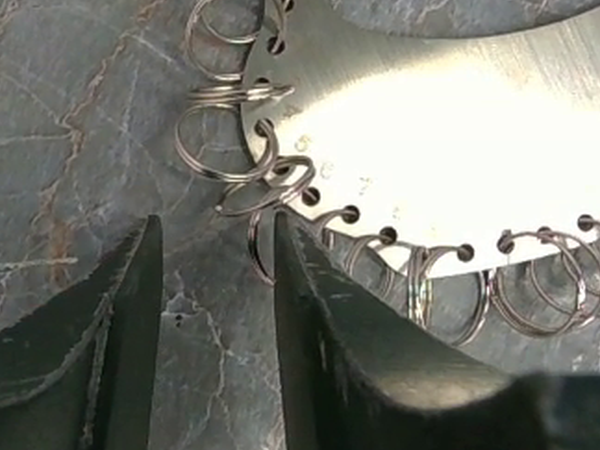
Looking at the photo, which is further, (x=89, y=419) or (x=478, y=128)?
(x=478, y=128)

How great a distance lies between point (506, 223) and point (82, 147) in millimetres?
96

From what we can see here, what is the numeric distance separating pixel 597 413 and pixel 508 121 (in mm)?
143

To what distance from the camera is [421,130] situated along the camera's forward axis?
165 millimetres

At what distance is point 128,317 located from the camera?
0.099 metres

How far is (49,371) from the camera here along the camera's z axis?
0.243ft

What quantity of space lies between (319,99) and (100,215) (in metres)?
0.054

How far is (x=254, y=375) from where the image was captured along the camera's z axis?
164 mm

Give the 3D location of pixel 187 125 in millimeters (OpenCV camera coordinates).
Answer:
(-25, -22, 157)

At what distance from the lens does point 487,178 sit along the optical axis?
16.9 cm

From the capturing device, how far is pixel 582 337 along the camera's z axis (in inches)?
7.03

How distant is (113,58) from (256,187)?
4.2 cm

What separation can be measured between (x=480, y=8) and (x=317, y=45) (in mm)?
40

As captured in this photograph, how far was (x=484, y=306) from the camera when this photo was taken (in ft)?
0.568

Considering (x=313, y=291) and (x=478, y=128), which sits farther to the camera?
(x=478, y=128)

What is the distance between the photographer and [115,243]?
0.511 ft

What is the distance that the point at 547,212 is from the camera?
172mm

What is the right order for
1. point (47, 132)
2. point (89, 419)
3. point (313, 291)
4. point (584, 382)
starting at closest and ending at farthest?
point (584, 382) < point (89, 419) < point (313, 291) < point (47, 132)

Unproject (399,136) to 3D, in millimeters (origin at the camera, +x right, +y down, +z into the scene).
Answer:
(22, -20, 164)

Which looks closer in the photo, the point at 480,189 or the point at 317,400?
the point at 317,400

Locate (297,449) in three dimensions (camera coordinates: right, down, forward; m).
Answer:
(-0.001, 0.034, 0.116)

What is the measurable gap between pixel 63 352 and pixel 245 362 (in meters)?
0.085

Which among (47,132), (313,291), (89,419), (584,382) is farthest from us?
(47,132)
